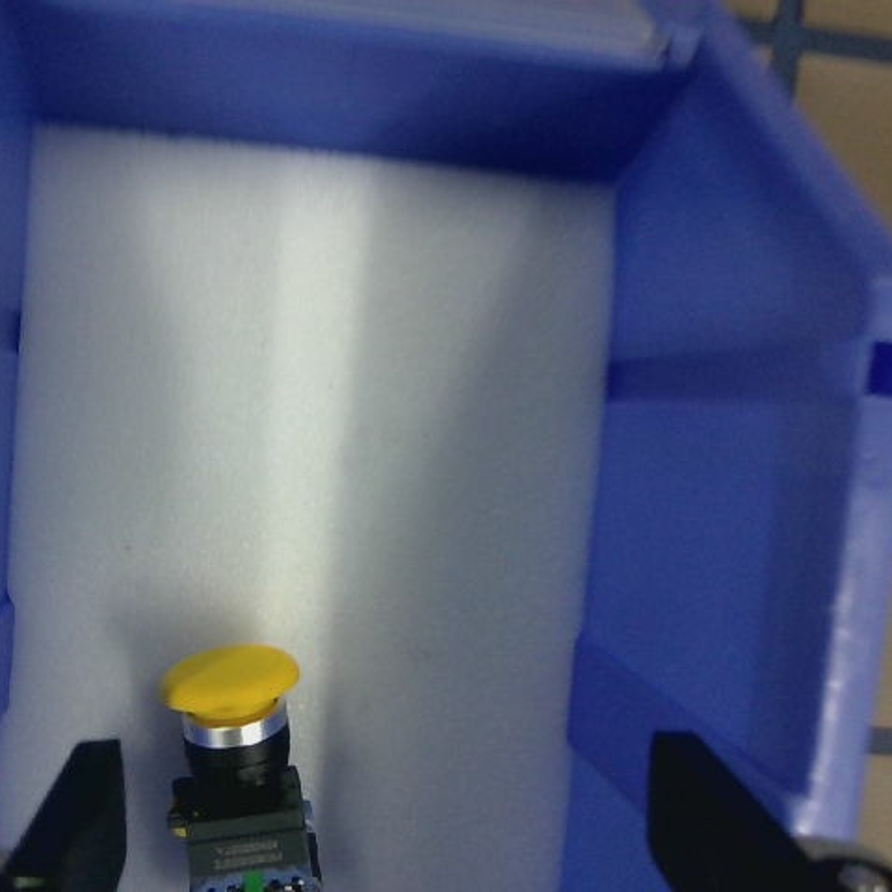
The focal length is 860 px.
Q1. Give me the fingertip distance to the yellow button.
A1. 9.6 cm

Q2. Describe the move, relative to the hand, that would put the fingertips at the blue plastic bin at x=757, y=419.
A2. right 9.2 cm, up 6.1 cm, forward 4.9 cm

